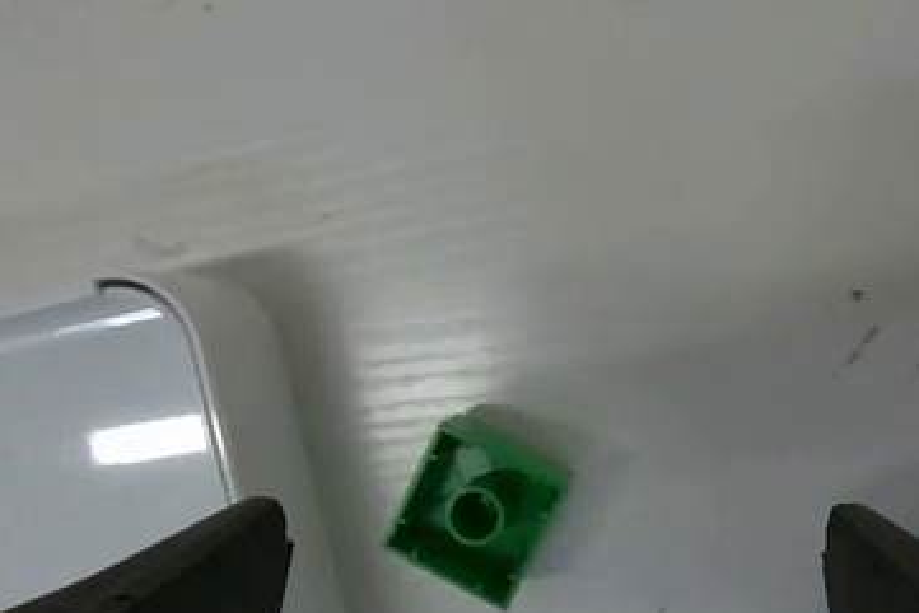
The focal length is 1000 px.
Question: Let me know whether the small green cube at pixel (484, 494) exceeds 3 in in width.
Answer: no

